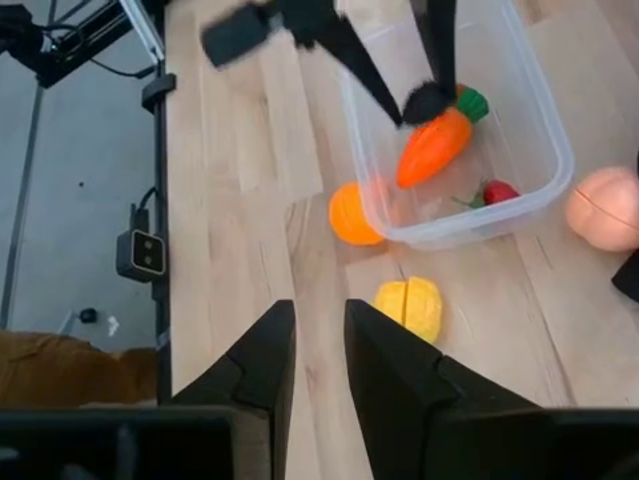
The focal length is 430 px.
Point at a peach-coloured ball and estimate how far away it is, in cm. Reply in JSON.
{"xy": [606, 210], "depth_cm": 25.6}
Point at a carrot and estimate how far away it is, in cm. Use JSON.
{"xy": [434, 144], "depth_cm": 33.4}
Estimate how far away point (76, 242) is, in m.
2.040
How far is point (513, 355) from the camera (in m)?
0.293
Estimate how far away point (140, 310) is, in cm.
141.1
